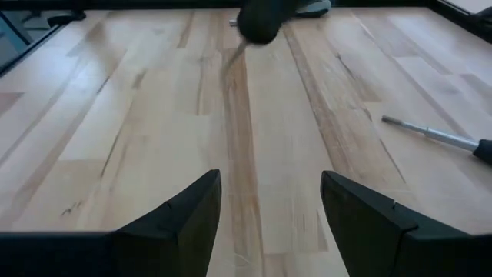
### The black-handled screwdriver seen at (479,147) sits on which side of the fingers, left or right?
right

### How far ahead of your fingertips is the black-handled screwdriver seen at (479,147), counting only the way the gripper faces? (in inches) Number only.
4.4

